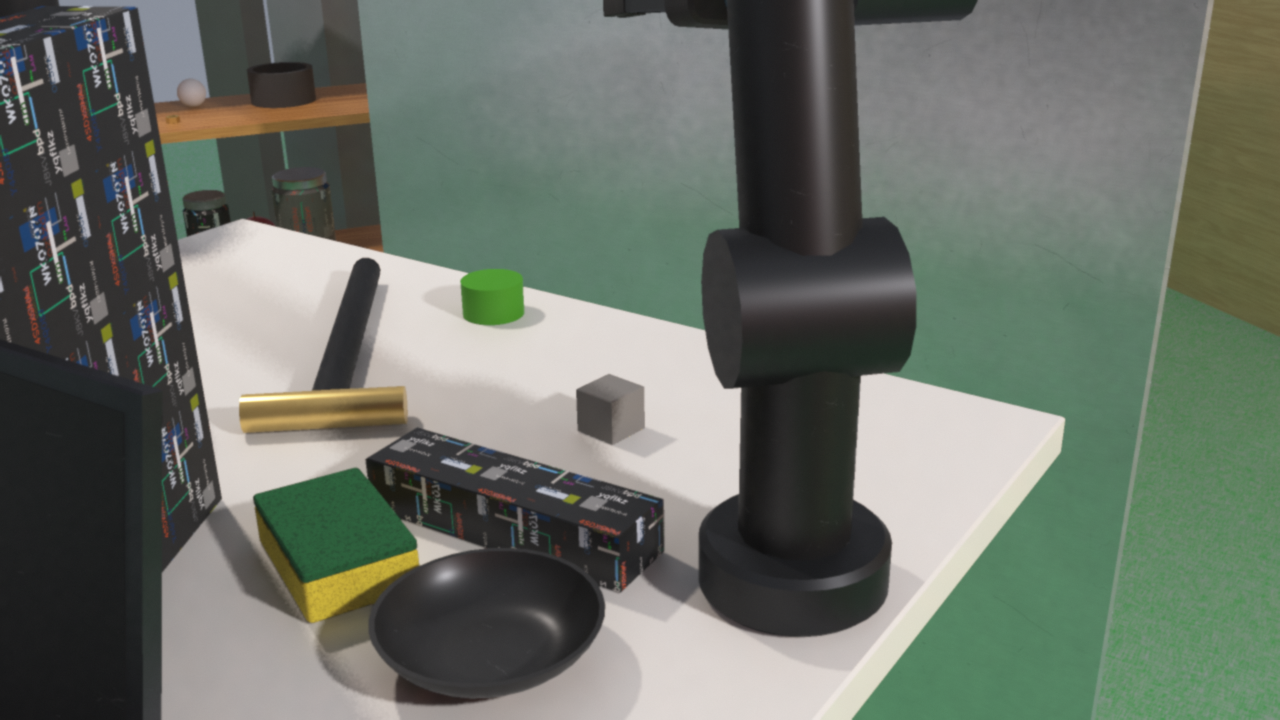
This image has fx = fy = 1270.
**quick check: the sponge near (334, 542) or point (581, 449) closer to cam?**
The sponge near (334, 542)

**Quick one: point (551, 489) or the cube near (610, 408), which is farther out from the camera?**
The cube near (610, 408)

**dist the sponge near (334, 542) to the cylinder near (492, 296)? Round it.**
About 38 cm

